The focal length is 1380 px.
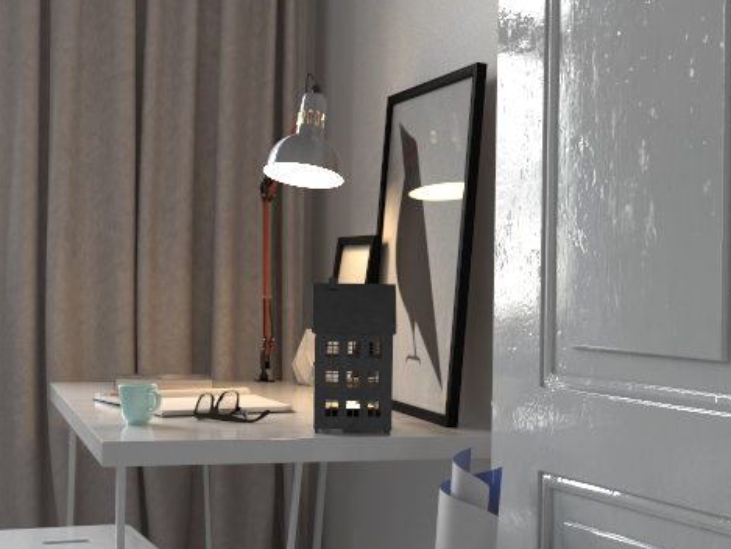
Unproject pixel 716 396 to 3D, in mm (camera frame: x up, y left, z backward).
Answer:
(-135, -388, -1539)

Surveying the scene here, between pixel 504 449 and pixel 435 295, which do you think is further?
pixel 435 295

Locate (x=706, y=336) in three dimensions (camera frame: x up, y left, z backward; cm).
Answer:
(-7, -38, -155)

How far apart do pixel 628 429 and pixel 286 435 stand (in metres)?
0.66

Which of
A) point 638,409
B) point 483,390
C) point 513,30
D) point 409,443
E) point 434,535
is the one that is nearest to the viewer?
point 638,409

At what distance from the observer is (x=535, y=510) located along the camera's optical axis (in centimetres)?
186

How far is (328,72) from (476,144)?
3.88 ft

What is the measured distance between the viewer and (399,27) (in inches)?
114

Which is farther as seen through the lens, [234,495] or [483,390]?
[234,495]

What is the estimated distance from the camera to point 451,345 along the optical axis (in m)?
2.32

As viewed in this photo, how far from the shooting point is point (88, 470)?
326cm

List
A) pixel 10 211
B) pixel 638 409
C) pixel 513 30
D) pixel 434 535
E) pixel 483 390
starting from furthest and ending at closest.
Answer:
pixel 10 211
pixel 434 535
pixel 483 390
pixel 513 30
pixel 638 409

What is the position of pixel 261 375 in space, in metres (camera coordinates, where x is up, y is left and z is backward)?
(-0.23, 0.24, -3.23)

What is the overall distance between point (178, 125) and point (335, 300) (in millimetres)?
1239

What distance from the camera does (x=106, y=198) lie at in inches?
129

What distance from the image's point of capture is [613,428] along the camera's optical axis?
1.70m

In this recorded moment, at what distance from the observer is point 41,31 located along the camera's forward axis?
130 inches

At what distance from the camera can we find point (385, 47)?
2.98 metres

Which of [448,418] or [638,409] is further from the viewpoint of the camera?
[448,418]

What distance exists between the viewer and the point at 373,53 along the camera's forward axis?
3072 millimetres

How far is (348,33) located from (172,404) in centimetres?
117

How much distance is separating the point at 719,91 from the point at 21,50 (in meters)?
2.08

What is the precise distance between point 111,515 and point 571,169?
1837mm
